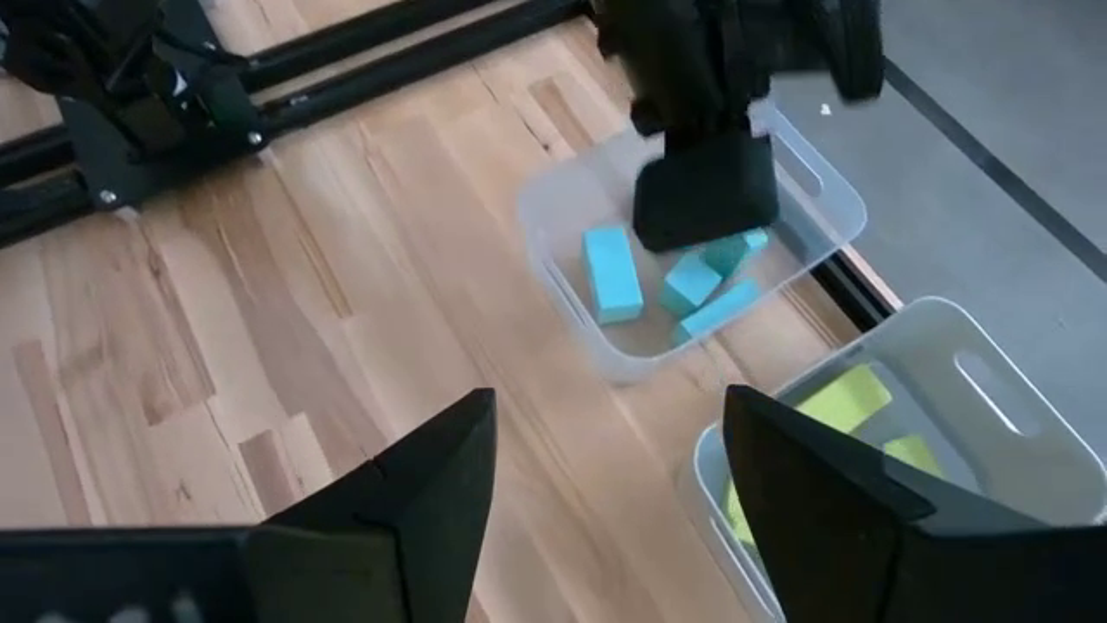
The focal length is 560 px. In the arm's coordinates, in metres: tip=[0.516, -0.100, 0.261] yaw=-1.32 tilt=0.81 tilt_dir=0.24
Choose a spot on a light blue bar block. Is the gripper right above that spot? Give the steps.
Light blue bar block: at (735, 300)
Where the gripper would land: (575, 530)
Gap right in the picture ≈ 0.108 m
Gap up in the picture ≈ 0.142 m
Picture right, in the arm's axes = (cos(yaw), sin(yaw)) = (cos(-1.32), sin(-1.32)) = (0.248, -0.969)
Picture up, in the arm's axes = (-sin(yaw), cos(yaw)) = (0.969, 0.248)
Move = gap right × picture right + gap up × picture up = 0.108 × (0.248, -0.969) + 0.142 × (0.969, 0.248) = (0.164, -0.069) m
New position = tip + move = (0.516, -0.100) + (0.164, -0.069) = (0.680, -0.169) m
Distance to move = √(0.164² + (-0.069)²) = 0.178 m
Lined up (within 0.02 m)? 0.178 ≥ 0.02, so no
